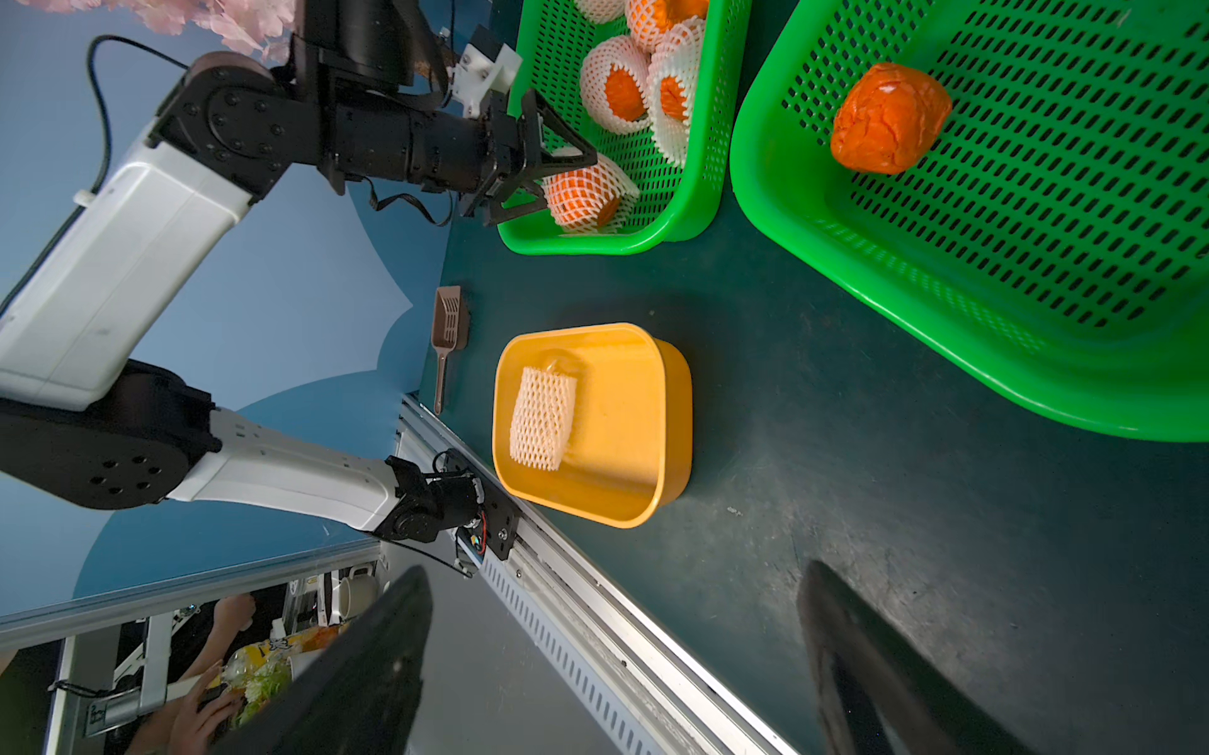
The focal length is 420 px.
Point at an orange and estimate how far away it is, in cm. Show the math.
Location: (891, 116)
Edge pixels: (846, 99), (932, 145)
Size in pixels = √((932 − 846)² + (145 − 99)²) = 98 px
Physical size ≈ 5.7 cm
Depth = focal length × physical size / size in pixels = 420 × 5.7 / 98 = 24.4 cm
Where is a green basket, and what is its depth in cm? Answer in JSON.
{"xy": [1030, 250], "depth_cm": 24.7}
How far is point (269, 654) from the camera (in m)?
0.870
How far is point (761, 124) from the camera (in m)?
0.273
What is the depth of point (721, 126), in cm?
35.7
